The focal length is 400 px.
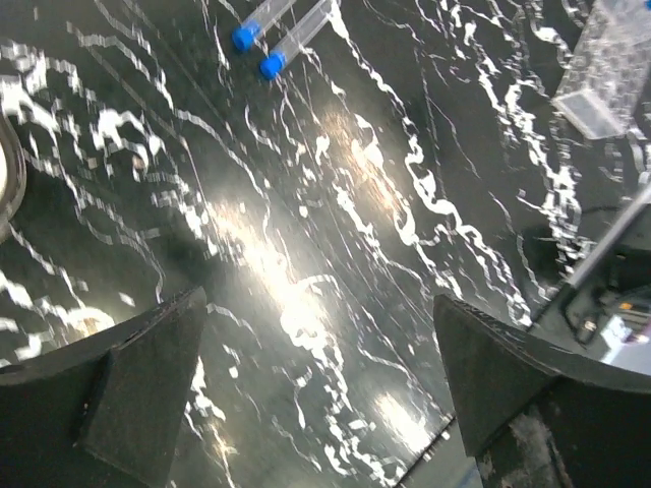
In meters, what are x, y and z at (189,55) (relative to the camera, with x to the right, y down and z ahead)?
(-0.096, -0.135, 0.276)

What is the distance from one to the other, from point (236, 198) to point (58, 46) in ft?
0.472

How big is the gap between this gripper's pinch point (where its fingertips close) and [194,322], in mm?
46

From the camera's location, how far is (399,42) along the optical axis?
0.340m

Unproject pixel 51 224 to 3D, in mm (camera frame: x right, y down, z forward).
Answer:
(-176, -15, 251)

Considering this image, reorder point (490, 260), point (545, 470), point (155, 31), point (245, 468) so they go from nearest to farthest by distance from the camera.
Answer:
point (545, 470) < point (155, 31) < point (245, 468) < point (490, 260)

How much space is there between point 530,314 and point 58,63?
1.548 feet

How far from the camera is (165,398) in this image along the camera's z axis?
10.8 centimetres

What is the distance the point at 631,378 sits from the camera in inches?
2.78

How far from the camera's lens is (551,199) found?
0.430 meters

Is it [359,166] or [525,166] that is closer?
[359,166]

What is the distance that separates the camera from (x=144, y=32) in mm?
264

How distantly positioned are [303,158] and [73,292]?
7.39 inches

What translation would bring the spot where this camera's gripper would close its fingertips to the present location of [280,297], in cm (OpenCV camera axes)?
(-3.5, 2.0, 16.7)

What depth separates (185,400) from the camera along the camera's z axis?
0.400 feet

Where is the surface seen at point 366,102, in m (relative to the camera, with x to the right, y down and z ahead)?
(0.033, -0.122, 0.332)

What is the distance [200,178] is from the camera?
0.935 ft

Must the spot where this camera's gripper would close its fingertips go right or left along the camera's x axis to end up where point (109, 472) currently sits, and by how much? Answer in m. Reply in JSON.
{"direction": "left", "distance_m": 0.043}

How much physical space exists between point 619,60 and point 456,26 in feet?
0.657

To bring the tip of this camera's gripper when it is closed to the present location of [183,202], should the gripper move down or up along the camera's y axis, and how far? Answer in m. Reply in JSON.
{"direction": "up", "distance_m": 0.051}

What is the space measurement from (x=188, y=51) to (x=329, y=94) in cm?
10.8

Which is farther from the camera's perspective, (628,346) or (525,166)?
(628,346)

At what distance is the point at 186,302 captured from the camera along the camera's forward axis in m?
0.124

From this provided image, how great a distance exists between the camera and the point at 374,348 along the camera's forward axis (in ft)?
1.164

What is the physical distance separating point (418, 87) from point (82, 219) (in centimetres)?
28.7

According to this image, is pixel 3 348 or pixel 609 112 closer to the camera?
pixel 3 348

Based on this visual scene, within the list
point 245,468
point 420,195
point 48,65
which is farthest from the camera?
point 420,195
